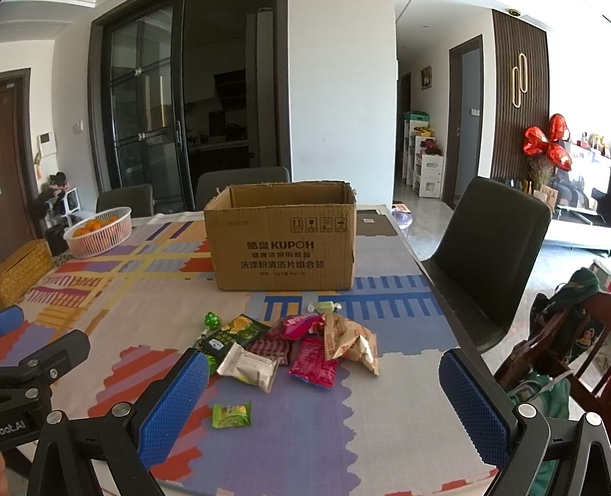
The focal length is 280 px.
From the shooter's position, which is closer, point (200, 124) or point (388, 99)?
point (388, 99)

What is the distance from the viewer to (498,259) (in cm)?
64.2

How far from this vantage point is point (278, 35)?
122.7 centimetres

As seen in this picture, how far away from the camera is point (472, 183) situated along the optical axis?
800mm

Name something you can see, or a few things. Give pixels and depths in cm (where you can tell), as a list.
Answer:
- open cardboard box (282, 244): 42.0 cm
- small green packet (232, 414): 24.1 cm
- woven tissue box (17, 272)

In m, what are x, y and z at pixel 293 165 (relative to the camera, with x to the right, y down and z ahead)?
(-0.075, -0.474, 1.562)

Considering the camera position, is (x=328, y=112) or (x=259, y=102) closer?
(x=328, y=112)

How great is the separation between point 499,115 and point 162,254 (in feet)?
8.784

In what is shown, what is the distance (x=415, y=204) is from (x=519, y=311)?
2135mm

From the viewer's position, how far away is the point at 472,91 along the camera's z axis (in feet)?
8.565

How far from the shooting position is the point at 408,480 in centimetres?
17.0

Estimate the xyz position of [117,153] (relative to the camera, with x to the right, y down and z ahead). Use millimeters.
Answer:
(-1443, -744, 1700)

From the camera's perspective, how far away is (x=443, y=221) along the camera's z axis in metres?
2.777

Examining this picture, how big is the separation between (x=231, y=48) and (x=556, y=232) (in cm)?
335.1

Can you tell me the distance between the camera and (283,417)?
25.2 cm

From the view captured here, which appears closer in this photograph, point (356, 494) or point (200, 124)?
point (356, 494)

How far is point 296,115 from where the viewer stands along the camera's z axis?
143.4cm

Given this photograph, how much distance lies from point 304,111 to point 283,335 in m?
1.390
